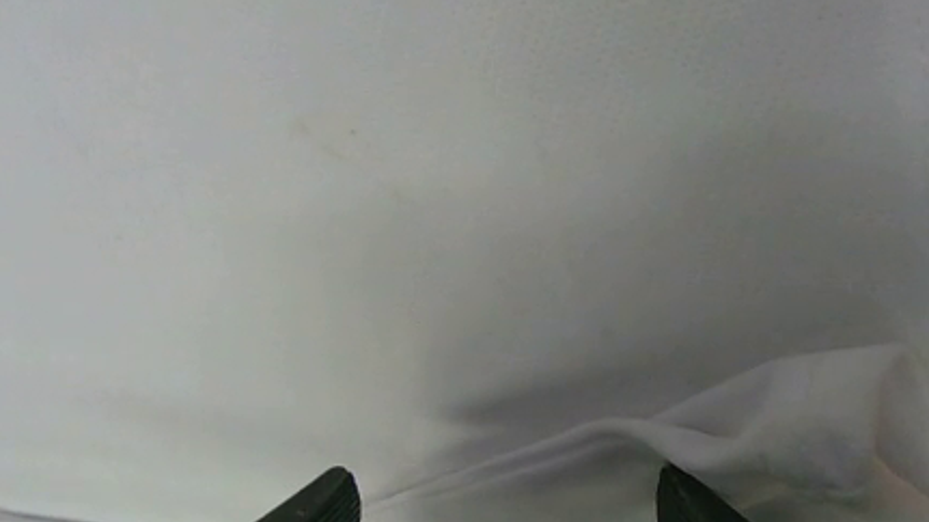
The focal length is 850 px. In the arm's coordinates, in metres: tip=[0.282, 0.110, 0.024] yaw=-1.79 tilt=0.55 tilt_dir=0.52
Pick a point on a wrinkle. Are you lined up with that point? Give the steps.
Wrinkle: pixel (792, 417)
Spot straight below the gripper: (529, 454)
Error right in the image ~ 0.046 m
Error up in the image ~ 0.018 m
Image right, in the arm's axes = (cos(yaw), sin(yaw)) = (cos(-1.79), sin(-1.79)) = (-0.217, -0.976)
Image up, in the arm's axes = (-sin(yaw), cos(yaw)) = (0.976, -0.217)
Move = error right * image right + error up * image up = 0.046 * (-0.217, -0.976) + 0.018 * (0.976, -0.217) = (0.008, -0.049) m
Target = tip + move = (0.282, 0.110) + (0.008, -0.049) = (0.290, 0.061) m
Distance to move = sqrt(0.008**2 + (-0.049)**2) = 0.050 m
Lined up (within 0.02 m)? 0.050 >= 0.02, so no
